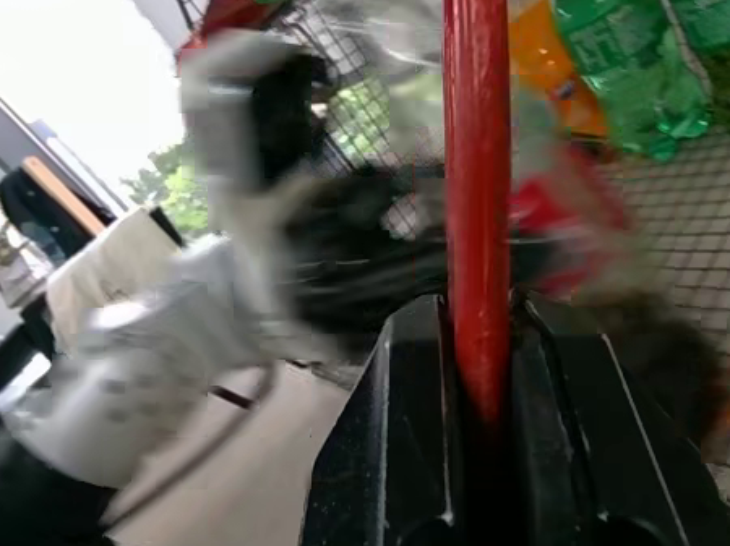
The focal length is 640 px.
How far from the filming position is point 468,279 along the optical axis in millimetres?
70

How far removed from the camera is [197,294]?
0.269 m

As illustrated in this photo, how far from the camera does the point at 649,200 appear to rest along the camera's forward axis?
359 millimetres

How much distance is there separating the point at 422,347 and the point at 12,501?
0.261 metres

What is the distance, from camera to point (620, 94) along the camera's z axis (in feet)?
1.176

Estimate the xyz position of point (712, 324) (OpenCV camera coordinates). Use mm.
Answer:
(149, 22, 264)

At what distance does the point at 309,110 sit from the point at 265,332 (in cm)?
9.2

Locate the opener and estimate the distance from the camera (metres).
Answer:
(476, 109), 0.069 metres

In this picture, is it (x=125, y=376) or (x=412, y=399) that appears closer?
(x=412, y=399)

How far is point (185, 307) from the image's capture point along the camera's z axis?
27.2 cm

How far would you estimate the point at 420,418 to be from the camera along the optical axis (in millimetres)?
65

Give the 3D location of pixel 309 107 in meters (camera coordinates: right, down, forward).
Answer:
(-0.020, -0.060, 0.233)

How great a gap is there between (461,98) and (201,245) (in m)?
0.219

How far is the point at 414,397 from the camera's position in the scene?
0.222ft

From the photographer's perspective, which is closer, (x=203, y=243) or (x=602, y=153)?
(x=203, y=243)

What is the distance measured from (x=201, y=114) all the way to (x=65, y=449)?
6.11 inches

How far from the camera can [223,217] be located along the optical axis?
230 millimetres

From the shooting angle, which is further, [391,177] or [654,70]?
[654,70]
